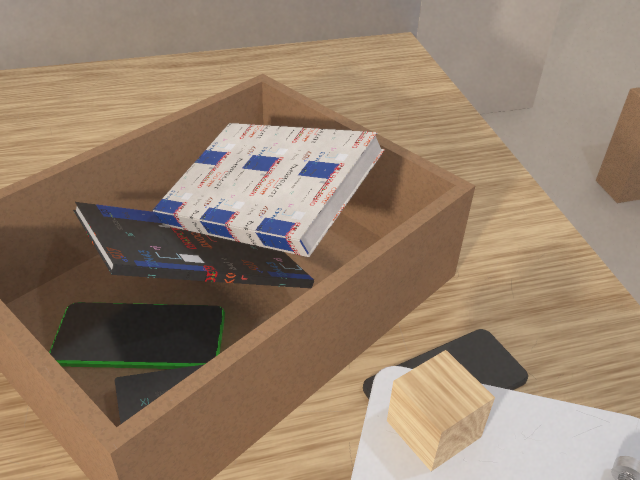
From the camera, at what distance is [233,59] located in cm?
107.0

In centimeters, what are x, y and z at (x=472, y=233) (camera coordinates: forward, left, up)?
(77.0, -17.5, 0.7)

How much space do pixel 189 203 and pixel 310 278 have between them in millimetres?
135

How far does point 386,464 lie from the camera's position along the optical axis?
41.7 cm

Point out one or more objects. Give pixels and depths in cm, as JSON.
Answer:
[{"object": "block", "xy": [439, 409], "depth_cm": 39.6}]

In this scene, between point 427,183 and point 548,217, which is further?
point 548,217

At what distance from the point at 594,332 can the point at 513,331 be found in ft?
0.265

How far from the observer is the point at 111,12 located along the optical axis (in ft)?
3.311

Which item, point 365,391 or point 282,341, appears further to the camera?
point 365,391

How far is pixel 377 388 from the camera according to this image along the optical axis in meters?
0.459

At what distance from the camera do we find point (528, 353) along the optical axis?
2.104 ft

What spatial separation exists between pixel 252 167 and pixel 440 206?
177 millimetres

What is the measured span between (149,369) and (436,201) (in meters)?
0.304

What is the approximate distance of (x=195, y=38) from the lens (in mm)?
1070

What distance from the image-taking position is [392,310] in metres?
0.639

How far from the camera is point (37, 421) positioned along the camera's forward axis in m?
0.571

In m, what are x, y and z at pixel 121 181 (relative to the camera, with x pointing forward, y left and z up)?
(0.695, 0.206, 0.061)

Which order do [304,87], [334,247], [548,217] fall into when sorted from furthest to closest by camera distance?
[304,87] → [548,217] → [334,247]
